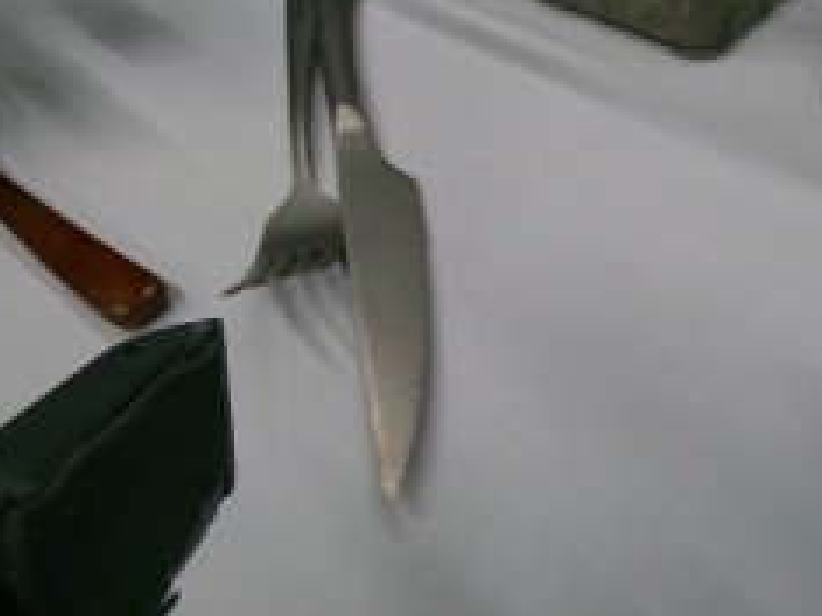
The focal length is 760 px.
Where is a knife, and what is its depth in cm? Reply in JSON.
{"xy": [376, 187], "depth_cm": 20.5}
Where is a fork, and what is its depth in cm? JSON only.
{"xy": [302, 229], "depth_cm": 19.9}
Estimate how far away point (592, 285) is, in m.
0.18
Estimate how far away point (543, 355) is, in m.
0.17
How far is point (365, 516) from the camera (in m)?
0.15
